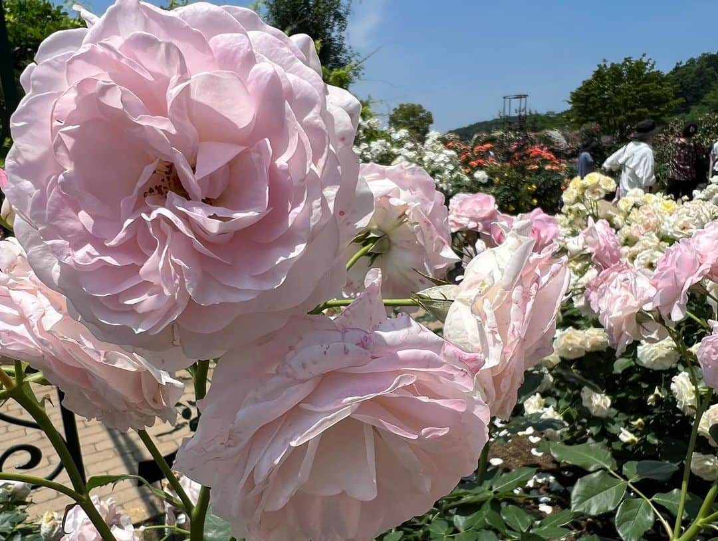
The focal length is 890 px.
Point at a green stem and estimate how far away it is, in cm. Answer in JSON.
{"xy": [63, 454], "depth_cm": 43.3}
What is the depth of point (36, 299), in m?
0.41
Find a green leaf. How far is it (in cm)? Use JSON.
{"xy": [126, 476], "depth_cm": 44.8}
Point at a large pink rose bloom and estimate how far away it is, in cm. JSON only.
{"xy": [508, 313], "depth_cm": 40.4}
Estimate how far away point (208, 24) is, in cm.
38.6
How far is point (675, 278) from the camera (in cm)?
50.4
